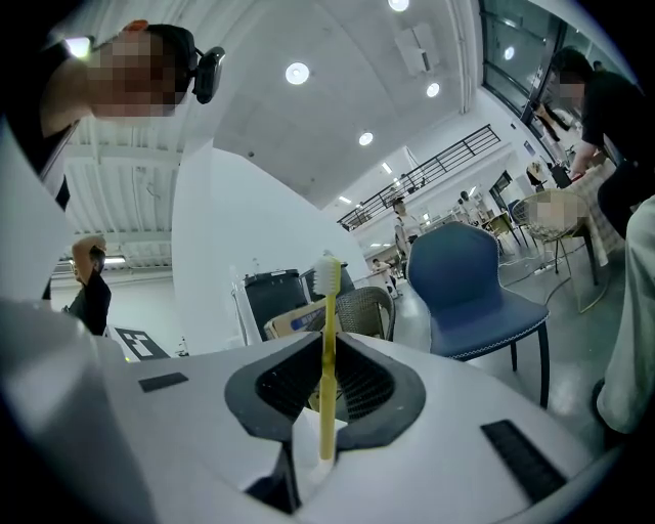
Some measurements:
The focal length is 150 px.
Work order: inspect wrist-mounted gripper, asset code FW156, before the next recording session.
Input: How far is the toothbrush at (328,358) from me, looking through this camera? In m, please.
Output: Estimated at 0.10 m.
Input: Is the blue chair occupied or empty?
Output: The blue chair is empty.
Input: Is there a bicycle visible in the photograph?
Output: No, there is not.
Input: How much more remote from the camera is the spot at (398,143) than the spot at (412,299)? In m, please.
Output: Close to 1.79 m.
Input: the spot at (376,264) further than 9 m from cam
Return a boolean.
Output: false
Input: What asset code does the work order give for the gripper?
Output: The asset code given for the gripper is FW156.
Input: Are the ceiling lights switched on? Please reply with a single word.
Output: Yes
